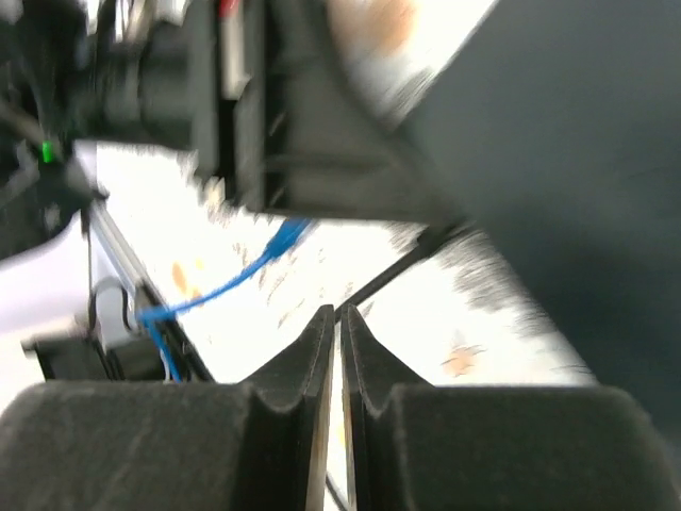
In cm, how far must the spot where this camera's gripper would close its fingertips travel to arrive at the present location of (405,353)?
9.2

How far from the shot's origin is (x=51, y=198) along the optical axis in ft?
0.656

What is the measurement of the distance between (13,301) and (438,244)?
737 millimetres

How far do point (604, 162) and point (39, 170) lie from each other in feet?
0.763

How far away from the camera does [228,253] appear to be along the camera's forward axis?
347 mm

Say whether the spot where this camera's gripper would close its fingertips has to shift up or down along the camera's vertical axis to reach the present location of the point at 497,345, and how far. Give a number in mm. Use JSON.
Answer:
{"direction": "down", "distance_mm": 19}

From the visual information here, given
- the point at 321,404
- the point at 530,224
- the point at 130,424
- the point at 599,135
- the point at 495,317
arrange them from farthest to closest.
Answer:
1. the point at 495,317
2. the point at 530,224
3. the point at 599,135
4. the point at 321,404
5. the point at 130,424

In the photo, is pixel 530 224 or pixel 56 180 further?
pixel 56 180

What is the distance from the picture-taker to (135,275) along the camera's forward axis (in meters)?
0.530

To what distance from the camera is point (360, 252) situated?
0.238 meters

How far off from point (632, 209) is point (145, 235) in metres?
0.469

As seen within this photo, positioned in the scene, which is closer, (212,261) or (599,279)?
(599,279)

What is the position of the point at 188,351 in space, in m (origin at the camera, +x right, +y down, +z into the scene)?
(-0.165, 0.099, 0.451)

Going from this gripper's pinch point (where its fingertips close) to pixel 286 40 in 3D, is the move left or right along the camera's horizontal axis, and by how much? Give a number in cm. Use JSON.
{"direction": "left", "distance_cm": 1.9}

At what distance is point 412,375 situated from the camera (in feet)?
0.281

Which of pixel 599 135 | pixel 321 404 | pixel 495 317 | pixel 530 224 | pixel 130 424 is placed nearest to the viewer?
pixel 130 424

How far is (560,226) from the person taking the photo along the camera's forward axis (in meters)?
0.156

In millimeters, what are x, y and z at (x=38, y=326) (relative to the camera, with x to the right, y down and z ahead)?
(-519, 113, 710)

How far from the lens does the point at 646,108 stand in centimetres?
13.3

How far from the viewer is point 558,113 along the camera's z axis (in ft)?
0.493

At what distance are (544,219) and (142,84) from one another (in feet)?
0.569

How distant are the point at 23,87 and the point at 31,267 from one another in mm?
582

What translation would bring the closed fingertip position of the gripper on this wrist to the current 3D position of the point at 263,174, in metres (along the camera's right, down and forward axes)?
(-0.029, -0.053, 0.016)

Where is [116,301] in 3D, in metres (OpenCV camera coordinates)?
(-0.328, 0.061, 0.606)

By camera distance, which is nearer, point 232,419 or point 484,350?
point 232,419

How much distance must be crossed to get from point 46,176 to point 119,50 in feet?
0.218

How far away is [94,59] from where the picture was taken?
0.180 m
